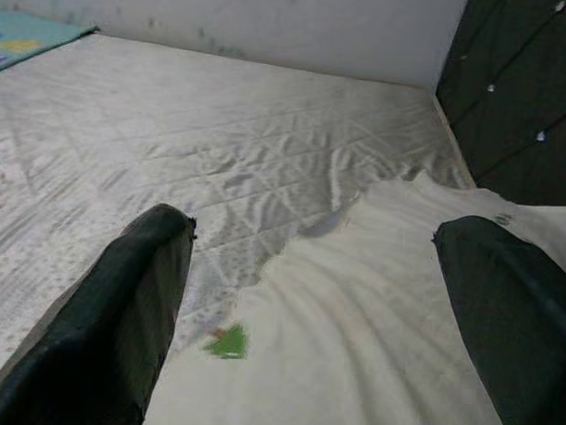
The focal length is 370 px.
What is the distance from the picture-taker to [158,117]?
3.003 ft

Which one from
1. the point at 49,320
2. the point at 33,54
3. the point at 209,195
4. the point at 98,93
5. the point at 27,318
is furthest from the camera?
the point at 33,54

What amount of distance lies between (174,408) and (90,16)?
1.490m

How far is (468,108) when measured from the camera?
3.081ft

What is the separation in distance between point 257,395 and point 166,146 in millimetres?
643

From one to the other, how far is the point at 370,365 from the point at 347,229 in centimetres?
18.9

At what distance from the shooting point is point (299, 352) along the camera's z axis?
0.999 ft

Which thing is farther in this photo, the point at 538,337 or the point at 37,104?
the point at 37,104

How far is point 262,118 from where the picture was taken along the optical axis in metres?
0.969

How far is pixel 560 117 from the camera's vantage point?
0.582m

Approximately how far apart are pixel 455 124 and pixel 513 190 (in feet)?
1.257

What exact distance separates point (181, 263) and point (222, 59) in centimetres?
133.0

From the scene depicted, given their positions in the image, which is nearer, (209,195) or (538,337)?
(538,337)

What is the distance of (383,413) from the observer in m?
0.266

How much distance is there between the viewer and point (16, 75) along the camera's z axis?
3.335 ft

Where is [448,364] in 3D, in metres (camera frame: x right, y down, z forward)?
(0.130, 0.120, 0.295)

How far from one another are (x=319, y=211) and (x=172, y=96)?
1.867 feet

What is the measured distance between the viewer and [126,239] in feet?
0.247

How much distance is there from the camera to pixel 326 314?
0.331 meters

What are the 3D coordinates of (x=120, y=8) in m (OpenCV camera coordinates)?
(-0.571, -0.715, 1.319)

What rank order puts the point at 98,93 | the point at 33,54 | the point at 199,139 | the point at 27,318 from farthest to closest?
the point at 33,54 > the point at 98,93 > the point at 199,139 > the point at 27,318

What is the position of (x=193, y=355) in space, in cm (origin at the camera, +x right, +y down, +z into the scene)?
(-8.1, 12.9, 34.0)

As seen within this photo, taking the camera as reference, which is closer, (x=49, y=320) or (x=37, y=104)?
(x=49, y=320)
